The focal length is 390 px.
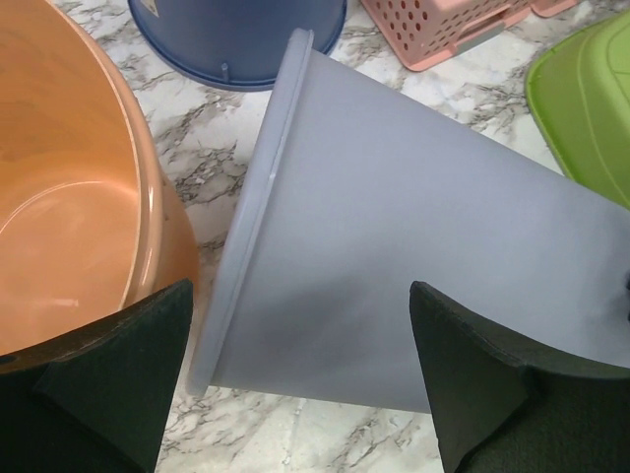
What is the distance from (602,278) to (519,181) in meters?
0.078

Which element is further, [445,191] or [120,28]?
[120,28]

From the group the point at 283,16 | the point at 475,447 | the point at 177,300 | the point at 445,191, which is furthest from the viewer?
the point at 283,16

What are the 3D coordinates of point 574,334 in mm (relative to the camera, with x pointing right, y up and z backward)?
(144, -52, -214)

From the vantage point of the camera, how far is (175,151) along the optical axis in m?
0.398

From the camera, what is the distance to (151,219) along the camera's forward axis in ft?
0.477

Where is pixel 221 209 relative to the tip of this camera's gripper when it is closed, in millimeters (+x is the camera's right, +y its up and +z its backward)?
(-92, 51, -246)

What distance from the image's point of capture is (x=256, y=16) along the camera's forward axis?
1.098ft

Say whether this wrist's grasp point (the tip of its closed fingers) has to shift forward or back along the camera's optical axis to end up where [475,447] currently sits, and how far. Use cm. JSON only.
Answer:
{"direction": "back", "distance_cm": 6.1}

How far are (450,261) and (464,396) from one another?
106mm

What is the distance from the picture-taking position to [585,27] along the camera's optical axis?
20.05 inches

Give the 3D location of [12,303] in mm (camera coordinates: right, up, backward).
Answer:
(-282, -57, -351)

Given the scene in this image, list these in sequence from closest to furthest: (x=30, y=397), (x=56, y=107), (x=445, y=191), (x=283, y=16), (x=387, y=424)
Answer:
(x=30, y=397) → (x=445, y=191) → (x=56, y=107) → (x=283, y=16) → (x=387, y=424)

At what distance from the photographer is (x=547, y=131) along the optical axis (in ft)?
1.536

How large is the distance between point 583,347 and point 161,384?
0.222 m

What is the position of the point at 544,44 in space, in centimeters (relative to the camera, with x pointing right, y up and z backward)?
(29.4, 25.4, -49.4)

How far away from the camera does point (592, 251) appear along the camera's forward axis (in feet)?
0.713

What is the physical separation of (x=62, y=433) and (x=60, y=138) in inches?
12.24

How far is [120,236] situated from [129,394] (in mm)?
311

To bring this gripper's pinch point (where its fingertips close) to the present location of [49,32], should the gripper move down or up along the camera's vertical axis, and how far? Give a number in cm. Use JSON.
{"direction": "up", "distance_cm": 11.5}

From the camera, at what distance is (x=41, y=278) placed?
35.8 cm

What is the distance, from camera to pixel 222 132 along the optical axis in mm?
409

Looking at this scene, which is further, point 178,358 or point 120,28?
point 120,28

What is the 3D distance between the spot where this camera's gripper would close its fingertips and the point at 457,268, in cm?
8.9

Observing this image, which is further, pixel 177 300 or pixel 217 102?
pixel 217 102

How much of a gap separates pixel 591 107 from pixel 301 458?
477 millimetres

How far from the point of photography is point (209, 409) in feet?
1.189
